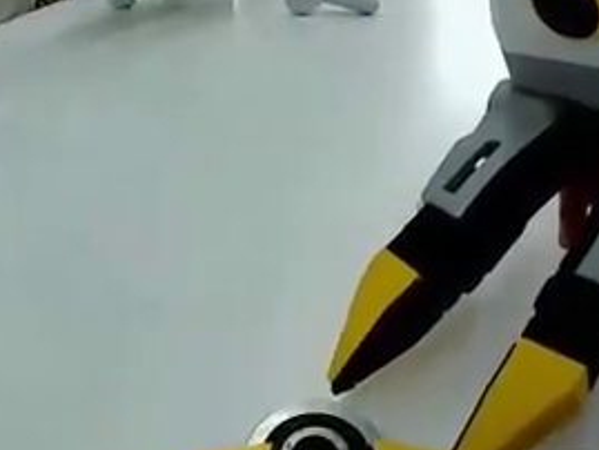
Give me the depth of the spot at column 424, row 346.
The camera is 0.174 m from the spot at column 424, row 346.
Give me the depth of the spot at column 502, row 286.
The camera is 0.196 m from the spot at column 502, row 286.
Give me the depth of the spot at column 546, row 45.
The camera is 0.118 m from the spot at column 546, row 45.
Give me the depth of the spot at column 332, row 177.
The camera is 0.272 m from the spot at column 332, row 177.
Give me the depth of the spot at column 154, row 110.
The camera is 0.365 m from the spot at column 154, row 110.
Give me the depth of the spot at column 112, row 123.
The camera is 0.350 m from the spot at column 112, row 123.
